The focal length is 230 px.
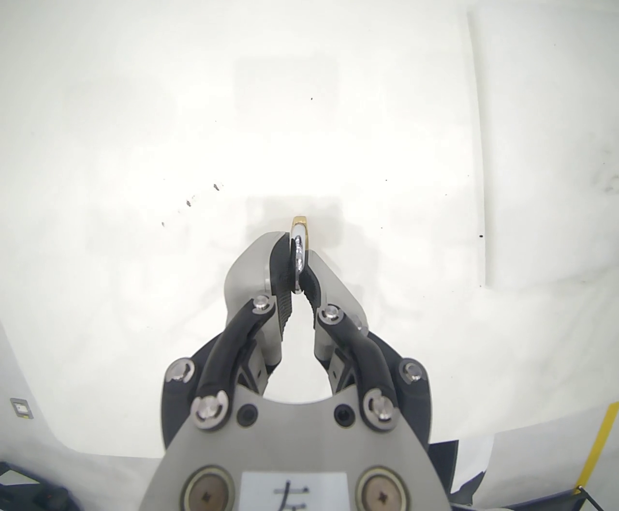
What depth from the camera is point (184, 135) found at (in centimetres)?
15.8

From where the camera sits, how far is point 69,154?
0.161 meters

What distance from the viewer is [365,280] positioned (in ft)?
0.593

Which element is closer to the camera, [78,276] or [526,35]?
[526,35]

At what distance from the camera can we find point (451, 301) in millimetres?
183

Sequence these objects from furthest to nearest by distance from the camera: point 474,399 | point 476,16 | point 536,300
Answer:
point 474,399 → point 536,300 → point 476,16

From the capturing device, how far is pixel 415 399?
0.068m

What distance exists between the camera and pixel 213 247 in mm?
177

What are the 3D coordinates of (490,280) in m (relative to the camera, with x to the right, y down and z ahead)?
(0.152, 0.020, 0.178)

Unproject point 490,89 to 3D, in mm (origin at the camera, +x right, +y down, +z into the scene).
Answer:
(129, -113, 145)

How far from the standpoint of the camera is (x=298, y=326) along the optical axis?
19.2 cm

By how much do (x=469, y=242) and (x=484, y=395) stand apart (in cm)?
15.5

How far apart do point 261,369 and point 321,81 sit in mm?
172

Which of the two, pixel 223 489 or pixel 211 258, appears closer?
pixel 223 489

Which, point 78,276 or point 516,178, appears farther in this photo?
point 78,276

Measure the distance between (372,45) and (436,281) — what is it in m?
0.172

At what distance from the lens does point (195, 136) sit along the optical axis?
15.8 centimetres

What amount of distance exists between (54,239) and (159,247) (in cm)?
9.2

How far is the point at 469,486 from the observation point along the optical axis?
2.128 ft

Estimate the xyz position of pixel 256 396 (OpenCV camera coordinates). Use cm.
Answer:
(-1.3, 4.0, 6.4)

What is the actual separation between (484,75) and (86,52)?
277mm

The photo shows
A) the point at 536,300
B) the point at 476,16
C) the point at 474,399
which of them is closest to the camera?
the point at 476,16

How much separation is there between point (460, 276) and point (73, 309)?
32.7cm
